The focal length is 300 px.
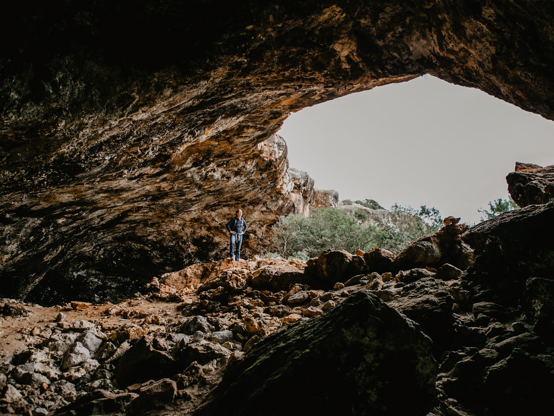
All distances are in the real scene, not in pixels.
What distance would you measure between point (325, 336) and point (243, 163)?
8483mm

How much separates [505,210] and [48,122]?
14.4 metres

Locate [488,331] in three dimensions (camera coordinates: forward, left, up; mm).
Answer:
(2914, -2133, -1247)

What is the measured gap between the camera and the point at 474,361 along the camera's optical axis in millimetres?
2469

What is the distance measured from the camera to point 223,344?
380cm

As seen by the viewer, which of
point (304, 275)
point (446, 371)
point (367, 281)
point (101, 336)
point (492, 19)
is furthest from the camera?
point (304, 275)

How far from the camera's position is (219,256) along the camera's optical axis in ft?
45.6

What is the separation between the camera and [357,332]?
2141 mm

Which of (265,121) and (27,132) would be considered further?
(265,121)

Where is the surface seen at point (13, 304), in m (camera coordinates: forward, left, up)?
(5.59, 4.79, -1.75)

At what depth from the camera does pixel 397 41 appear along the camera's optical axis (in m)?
4.94

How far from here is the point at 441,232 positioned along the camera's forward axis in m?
5.81

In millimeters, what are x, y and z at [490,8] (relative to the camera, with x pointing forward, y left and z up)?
(3364, -2476, 2305)

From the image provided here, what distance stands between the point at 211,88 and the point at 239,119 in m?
1.98

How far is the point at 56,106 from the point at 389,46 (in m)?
5.20

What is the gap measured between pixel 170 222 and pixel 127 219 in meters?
1.86

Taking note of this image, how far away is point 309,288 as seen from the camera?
19.0ft

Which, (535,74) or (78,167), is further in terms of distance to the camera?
(78,167)

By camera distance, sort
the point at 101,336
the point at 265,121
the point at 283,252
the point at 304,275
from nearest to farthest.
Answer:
the point at 101,336
the point at 304,275
the point at 265,121
the point at 283,252

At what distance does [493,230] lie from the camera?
159 inches

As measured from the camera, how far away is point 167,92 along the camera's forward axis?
474cm

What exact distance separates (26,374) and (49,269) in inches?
311

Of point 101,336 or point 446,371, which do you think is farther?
point 101,336
